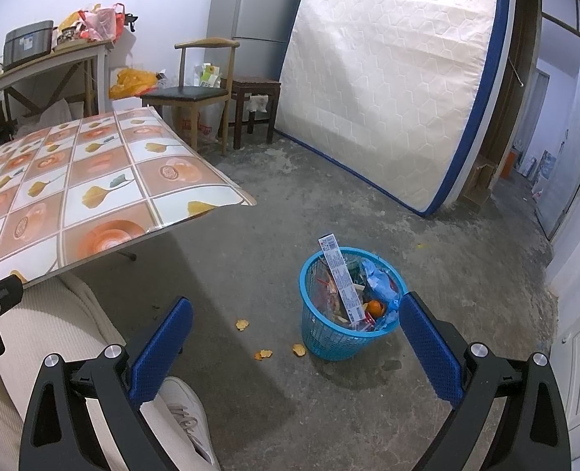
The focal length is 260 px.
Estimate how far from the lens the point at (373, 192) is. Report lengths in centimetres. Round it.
139 cm.

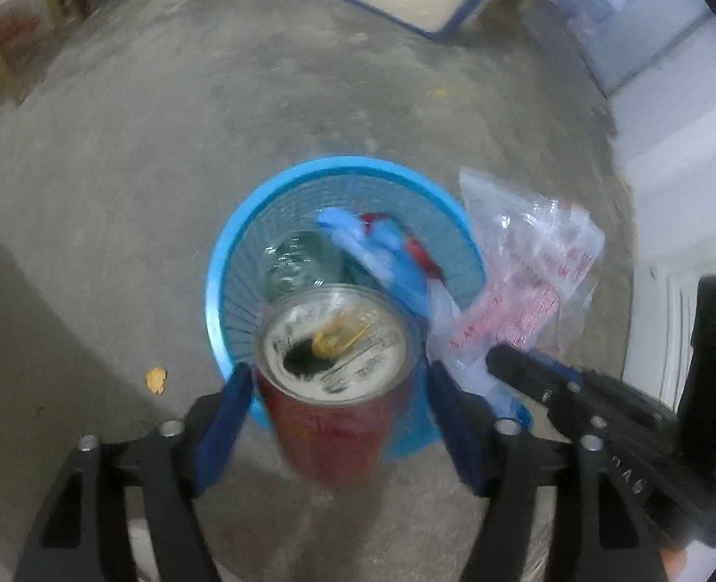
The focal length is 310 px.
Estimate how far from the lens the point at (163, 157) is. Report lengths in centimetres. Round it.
42 cm.

